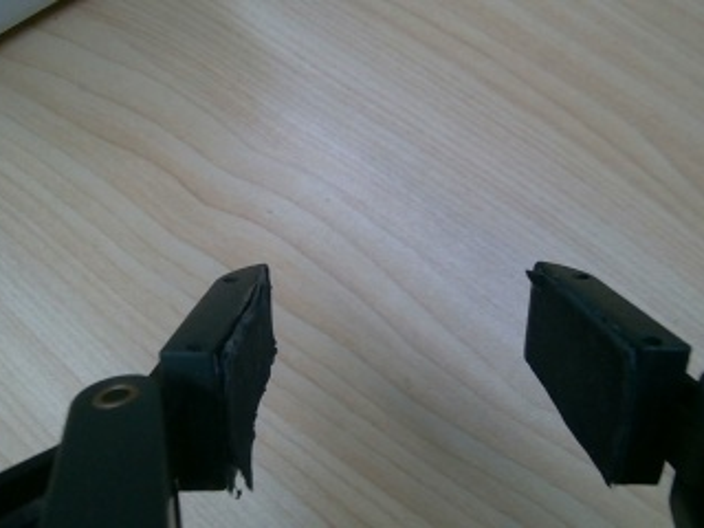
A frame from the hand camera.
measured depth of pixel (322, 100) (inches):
7.3
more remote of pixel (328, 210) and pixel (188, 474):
pixel (328, 210)
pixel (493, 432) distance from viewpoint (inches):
5.9
